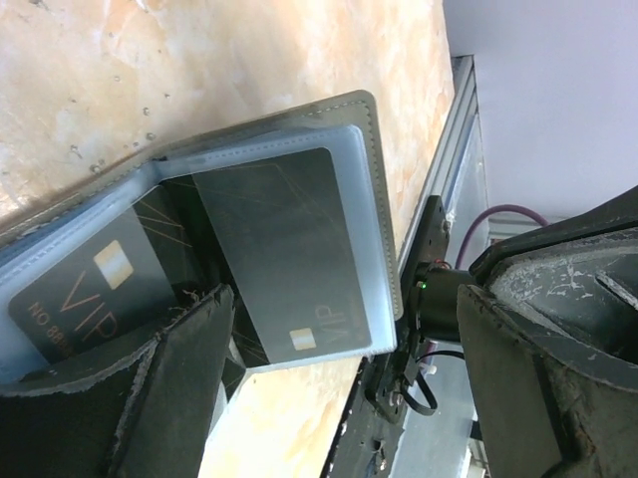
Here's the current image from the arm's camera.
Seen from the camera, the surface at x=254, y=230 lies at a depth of 14cm.
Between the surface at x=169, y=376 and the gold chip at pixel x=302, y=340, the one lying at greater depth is the gold chip at pixel x=302, y=340.
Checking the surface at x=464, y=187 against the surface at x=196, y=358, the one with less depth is the surface at x=196, y=358.
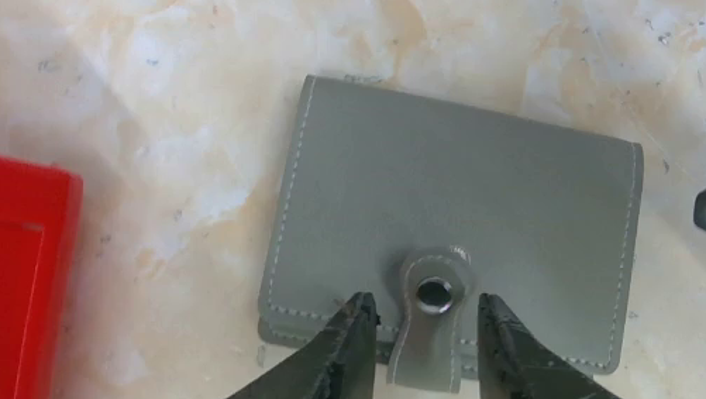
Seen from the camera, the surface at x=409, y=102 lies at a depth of 18cm.
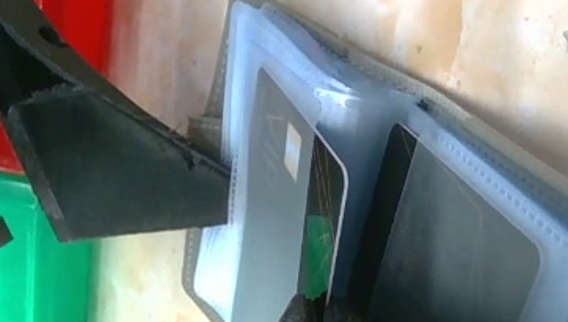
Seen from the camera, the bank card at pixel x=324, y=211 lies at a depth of 15cm.
